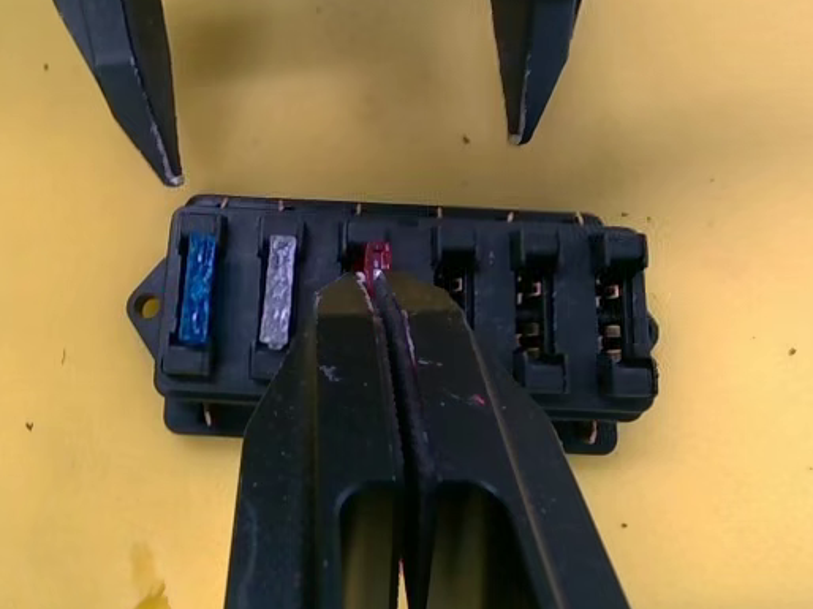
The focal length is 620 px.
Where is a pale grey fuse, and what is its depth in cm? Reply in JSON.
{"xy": [276, 317], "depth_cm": 11.7}
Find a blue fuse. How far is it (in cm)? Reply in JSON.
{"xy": [198, 280], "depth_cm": 11.7}
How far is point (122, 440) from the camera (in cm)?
13.0
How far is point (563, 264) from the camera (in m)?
0.119
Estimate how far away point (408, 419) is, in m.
0.064
